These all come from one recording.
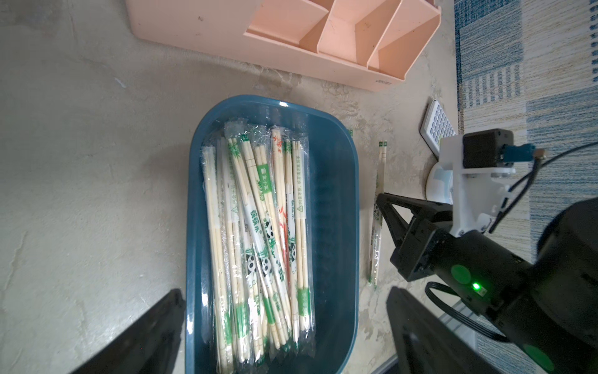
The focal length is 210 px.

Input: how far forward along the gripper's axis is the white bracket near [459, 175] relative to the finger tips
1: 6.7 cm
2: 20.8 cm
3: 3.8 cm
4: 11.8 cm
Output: 4
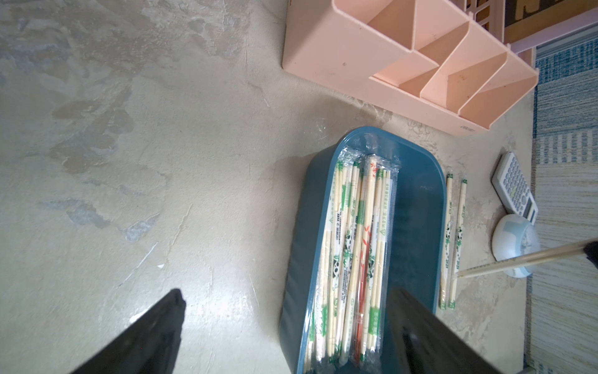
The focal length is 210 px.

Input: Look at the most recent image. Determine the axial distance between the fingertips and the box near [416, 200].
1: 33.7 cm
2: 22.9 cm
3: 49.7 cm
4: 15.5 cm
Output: 4
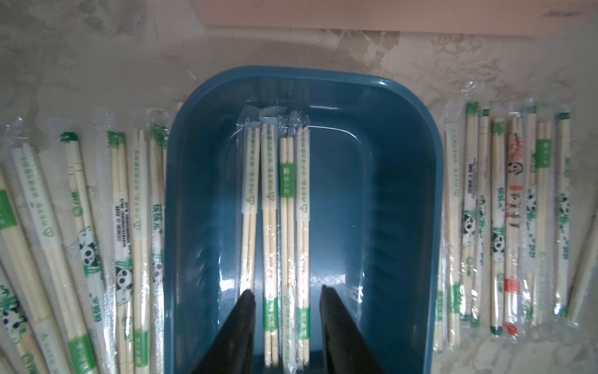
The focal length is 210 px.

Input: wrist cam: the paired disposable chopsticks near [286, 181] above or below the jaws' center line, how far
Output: up: 1.2 cm
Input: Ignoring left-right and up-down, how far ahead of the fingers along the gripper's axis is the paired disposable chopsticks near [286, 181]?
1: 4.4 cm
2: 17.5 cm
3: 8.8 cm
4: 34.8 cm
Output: 3
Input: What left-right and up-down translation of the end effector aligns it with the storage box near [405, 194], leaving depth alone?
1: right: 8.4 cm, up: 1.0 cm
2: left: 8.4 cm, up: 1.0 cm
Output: 1
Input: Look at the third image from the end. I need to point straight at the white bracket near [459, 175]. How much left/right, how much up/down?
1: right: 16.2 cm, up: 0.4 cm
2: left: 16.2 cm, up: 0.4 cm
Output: 1
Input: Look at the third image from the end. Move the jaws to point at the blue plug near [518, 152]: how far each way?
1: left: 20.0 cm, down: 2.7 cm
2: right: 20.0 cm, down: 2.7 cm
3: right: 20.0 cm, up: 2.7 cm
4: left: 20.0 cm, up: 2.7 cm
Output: 3
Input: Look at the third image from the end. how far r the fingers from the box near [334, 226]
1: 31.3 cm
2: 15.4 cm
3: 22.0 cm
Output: 2
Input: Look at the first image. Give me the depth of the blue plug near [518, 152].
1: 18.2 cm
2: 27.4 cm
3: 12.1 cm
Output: 1
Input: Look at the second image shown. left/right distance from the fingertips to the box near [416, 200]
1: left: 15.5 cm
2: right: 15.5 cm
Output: 2
